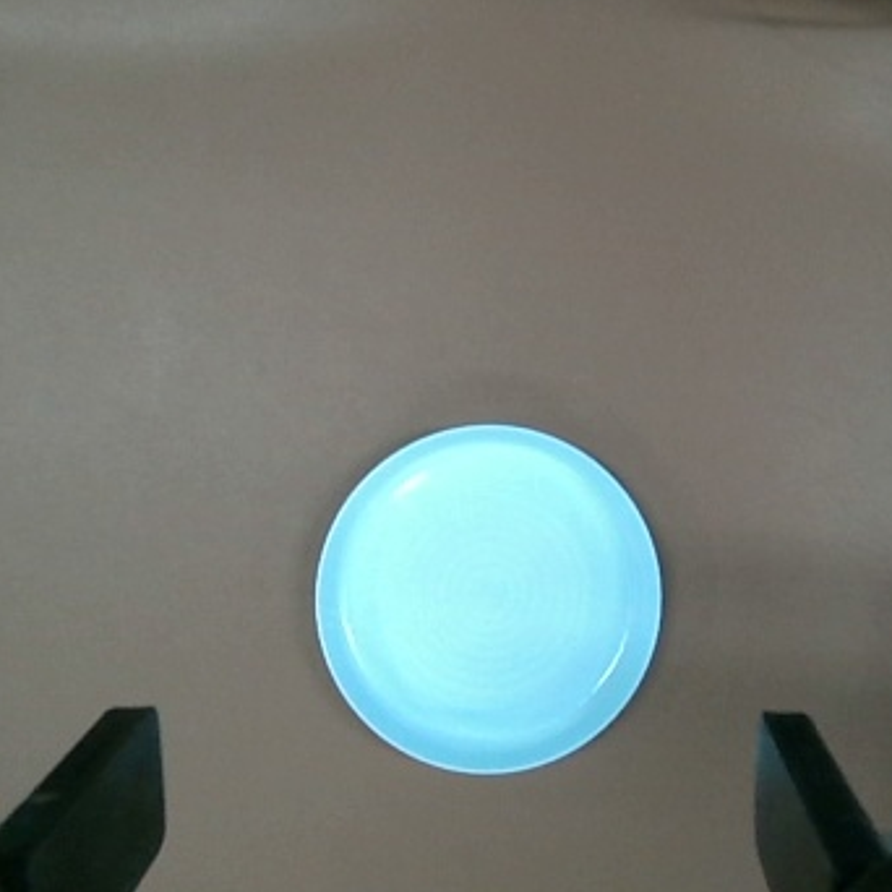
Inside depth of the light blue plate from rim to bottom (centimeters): 1
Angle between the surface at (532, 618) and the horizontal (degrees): 1
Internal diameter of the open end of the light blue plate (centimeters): 17
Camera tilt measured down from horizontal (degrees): 87
